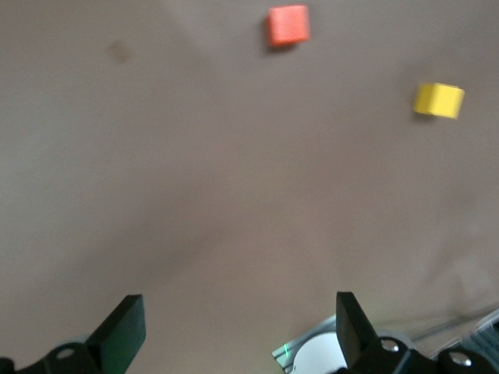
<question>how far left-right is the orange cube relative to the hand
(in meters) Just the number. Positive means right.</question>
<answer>+0.049</answer>
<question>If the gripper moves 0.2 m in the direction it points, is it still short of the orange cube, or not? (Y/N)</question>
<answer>Y</answer>
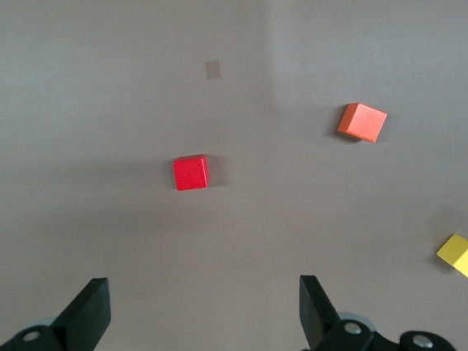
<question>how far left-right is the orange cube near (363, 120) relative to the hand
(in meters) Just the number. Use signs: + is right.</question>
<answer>+0.221</answer>
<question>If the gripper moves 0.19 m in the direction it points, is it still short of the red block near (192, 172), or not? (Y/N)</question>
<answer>Y</answer>
